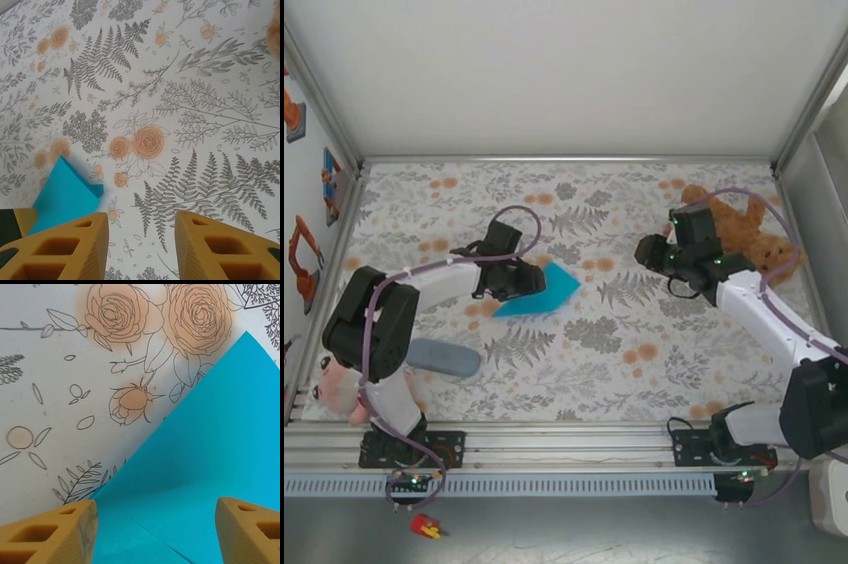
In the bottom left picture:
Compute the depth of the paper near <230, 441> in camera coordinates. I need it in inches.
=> In this image, the depth of the paper near <230, 441> is roughly 4.8 inches.
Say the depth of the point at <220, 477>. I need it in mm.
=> Along the camera's viewing axis, the point at <220, 477> is 124 millimetres out.
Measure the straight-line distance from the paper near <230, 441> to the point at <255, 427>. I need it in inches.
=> The segment joining the paper near <230, 441> and the point at <255, 427> has a length of 0.7 inches.
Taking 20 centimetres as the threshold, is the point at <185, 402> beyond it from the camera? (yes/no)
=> no
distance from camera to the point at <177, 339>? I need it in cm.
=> The camera is separated from the point at <177, 339> by 11.0 centimetres.
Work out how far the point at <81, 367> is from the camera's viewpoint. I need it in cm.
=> From where the picture was taken, the point at <81, 367> is about 9.7 centimetres away.
